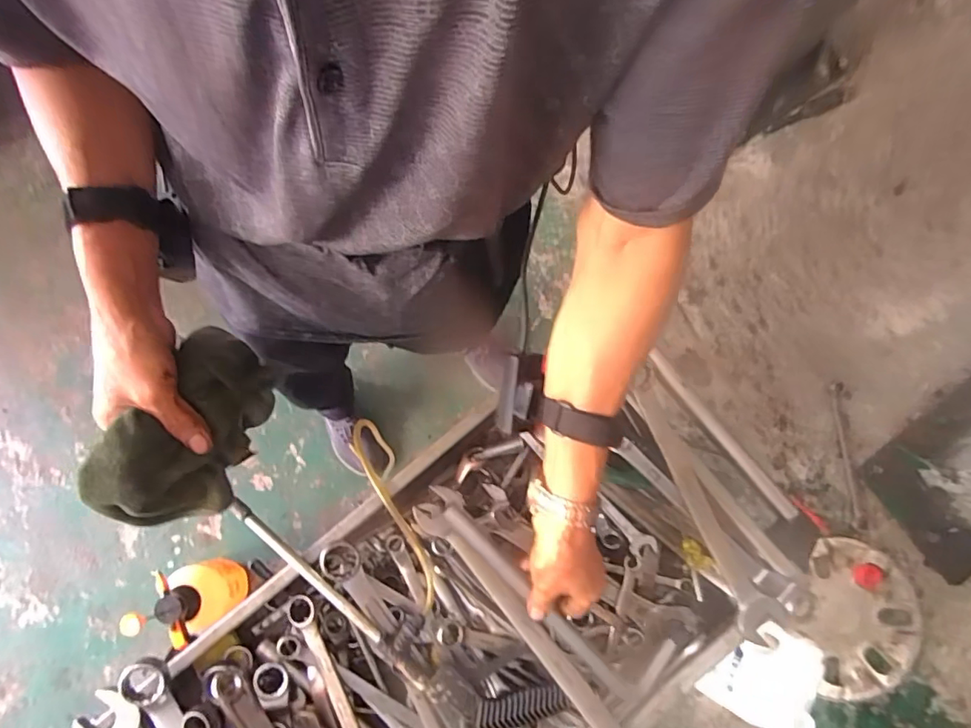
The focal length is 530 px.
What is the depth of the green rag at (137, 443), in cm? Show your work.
Opposite edges: (249, 347), (103, 516)
True span ≈ 17.6 cm
Apparent span = sqrt((249 - 103)^2 + (516 - 347)^2) = 223 px
Distance from the camera = focal length * true span / apparent span = 530 * 17.6 / 223 = 41.8 cm
